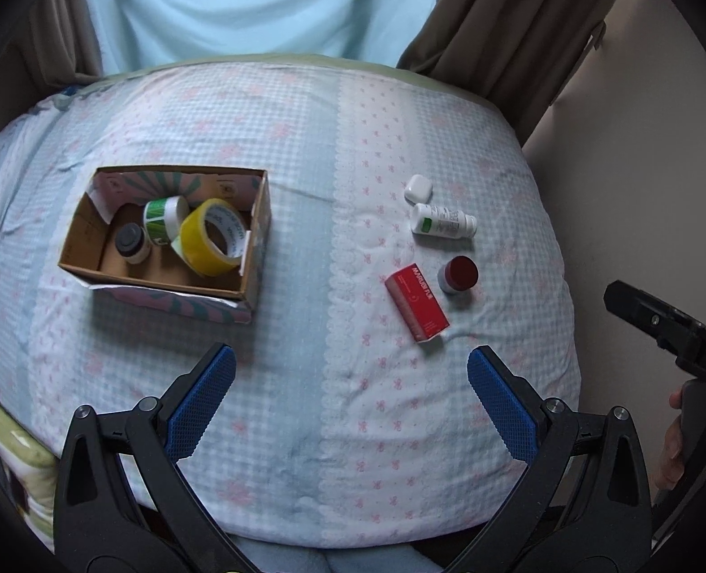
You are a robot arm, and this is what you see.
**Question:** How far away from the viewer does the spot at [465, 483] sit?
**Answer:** Around 0.317 meters.

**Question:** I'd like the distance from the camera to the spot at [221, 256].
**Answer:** I'd estimate 0.298 meters.

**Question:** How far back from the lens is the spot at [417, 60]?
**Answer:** The spot at [417, 60] sits about 0.605 meters away.

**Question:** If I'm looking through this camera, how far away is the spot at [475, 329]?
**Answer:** It's 0.402 meters away.

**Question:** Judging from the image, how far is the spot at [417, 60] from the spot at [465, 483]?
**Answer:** About 1.019 meters apart.

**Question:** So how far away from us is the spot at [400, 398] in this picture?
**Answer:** Around 0.353 meters.

